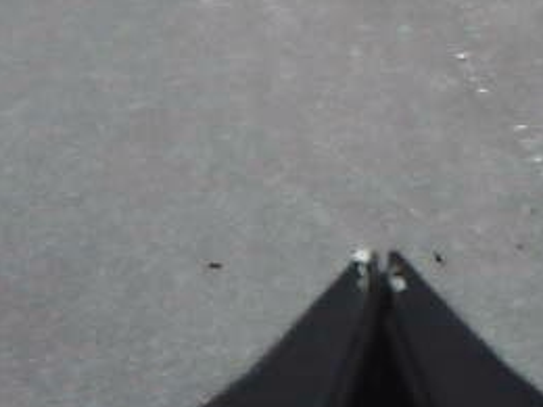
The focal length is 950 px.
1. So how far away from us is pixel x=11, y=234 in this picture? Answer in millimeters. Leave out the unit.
331
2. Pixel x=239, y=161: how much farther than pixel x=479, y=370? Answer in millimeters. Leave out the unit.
263
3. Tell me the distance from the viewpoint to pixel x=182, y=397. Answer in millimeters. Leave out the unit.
275
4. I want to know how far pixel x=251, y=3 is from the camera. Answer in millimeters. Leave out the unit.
462
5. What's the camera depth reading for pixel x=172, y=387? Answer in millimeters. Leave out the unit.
278
